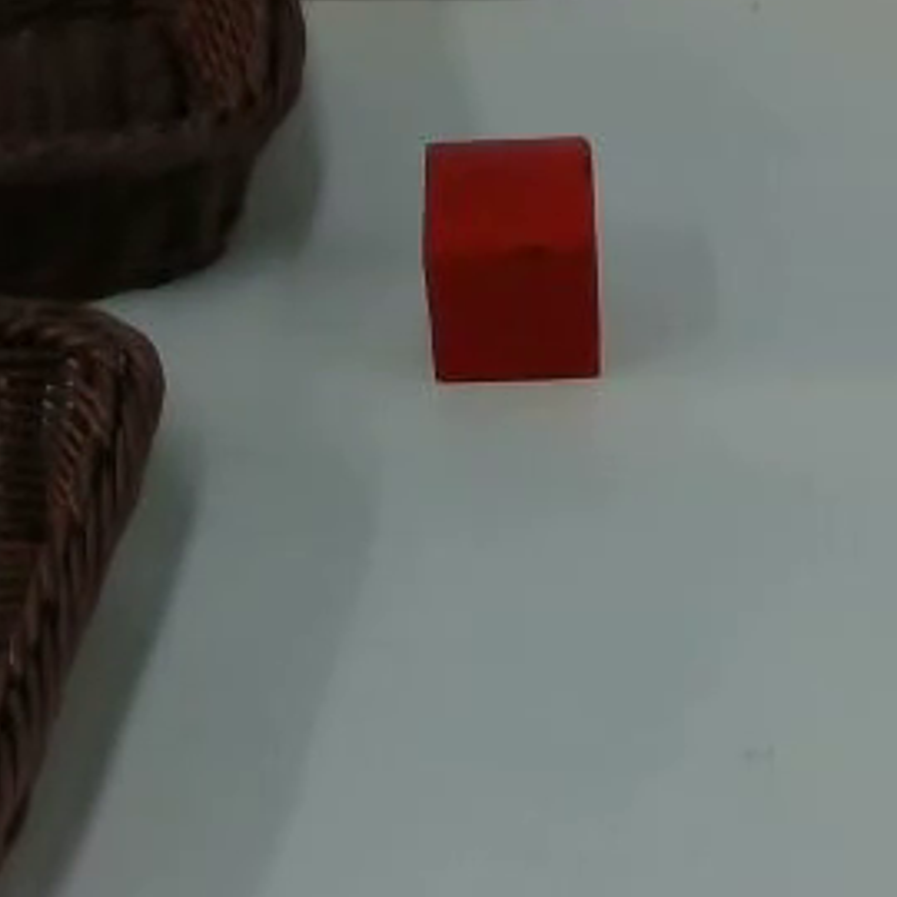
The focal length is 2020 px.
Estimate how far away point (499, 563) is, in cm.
54.6
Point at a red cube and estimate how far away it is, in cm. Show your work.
Position in the image: (509, 260)
Endpoints: (511, 141), (511, 380)
Size in pixels = 380 - 141 = 239 px
Real size ≈ 6.7 cm
Depth = focal length · real size / size in pixels = 2020 · 6.7 / 239 = 56.6 cm
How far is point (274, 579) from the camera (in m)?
0.55
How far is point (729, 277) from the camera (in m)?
0.62
